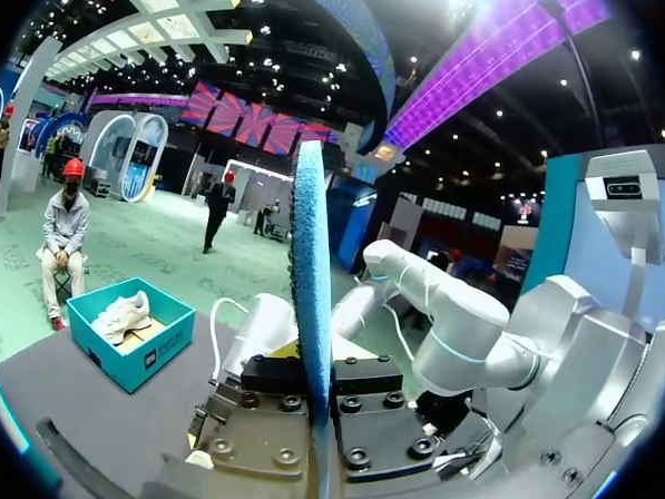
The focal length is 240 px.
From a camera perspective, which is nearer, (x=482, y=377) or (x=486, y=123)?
(x=482, y=377)

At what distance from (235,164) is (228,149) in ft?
1.853

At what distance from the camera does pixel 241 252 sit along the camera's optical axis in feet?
16.643

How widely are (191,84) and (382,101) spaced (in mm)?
6091

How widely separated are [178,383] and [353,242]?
6.114 m

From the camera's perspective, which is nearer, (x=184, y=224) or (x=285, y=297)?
(x=285, y=297)

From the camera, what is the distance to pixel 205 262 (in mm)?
3662

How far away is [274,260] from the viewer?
17.972 ft

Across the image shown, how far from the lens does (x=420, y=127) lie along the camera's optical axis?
4.734 meters

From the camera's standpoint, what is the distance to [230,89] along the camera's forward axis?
5.679 metres

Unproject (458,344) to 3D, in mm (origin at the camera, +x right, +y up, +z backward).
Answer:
(194, -147, -305)

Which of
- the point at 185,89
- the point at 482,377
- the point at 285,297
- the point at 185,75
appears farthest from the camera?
the point at 185,89

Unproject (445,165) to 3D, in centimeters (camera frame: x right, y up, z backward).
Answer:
(326.6, 244.1, -599.6)

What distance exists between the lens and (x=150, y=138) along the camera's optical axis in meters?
3.941

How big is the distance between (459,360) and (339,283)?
5.096 metres

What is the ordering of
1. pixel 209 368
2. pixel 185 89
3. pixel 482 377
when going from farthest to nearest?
pixel 185 89
pixel 209 368
pixel 482 377

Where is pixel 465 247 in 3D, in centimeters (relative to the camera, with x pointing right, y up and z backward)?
(343.0, 4.1, -543.1)

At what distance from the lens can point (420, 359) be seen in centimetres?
34.8

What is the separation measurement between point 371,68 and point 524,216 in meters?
4.727

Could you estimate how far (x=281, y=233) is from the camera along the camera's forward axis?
720.8cm

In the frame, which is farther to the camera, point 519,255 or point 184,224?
point 184,224

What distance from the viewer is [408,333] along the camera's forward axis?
3.662m

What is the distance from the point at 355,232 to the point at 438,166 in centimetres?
311.3
